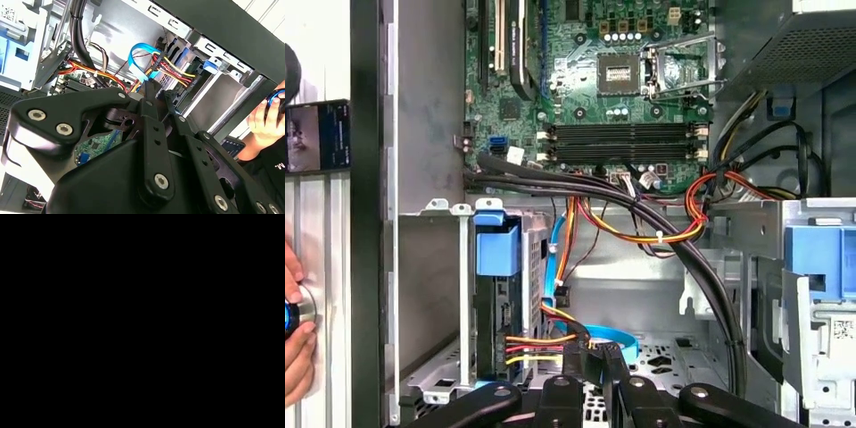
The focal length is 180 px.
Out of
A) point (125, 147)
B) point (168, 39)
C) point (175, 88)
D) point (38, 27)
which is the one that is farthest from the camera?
point (168, 39)

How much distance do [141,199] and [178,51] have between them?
22.8 centimetres

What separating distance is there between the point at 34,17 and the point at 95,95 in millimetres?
111

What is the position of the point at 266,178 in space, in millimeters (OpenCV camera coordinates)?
(423, 248, 593)

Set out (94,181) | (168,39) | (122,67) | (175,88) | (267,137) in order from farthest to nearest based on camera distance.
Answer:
(267,137), (122,67), (168,39), (175,88), (94,181)

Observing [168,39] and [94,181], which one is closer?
[94,181]

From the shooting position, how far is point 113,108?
10.5 cm

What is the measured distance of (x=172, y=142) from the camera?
11.2cm

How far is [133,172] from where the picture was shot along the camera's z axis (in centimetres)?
7.0

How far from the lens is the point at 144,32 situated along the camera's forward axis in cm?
32.5

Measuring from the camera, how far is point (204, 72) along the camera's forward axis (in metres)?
0.213

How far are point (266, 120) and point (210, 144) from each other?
39.8cm

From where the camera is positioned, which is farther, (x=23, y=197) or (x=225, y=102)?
(x=23, y=197)

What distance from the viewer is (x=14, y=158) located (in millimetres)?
73

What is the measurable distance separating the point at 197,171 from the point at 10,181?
0.395 metres

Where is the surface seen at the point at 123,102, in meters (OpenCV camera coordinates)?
(-0.011, -0.002, 0.106)

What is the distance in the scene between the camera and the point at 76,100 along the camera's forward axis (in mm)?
87

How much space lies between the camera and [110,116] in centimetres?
10.6

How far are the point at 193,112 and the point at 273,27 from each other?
0.236 metres

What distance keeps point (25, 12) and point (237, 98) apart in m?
0.244

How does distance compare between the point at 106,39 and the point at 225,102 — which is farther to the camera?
the point at 106,39

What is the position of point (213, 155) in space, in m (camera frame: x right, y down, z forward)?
(0.044, 0.030, 0.108)

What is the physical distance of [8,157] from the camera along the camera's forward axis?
0.247ft
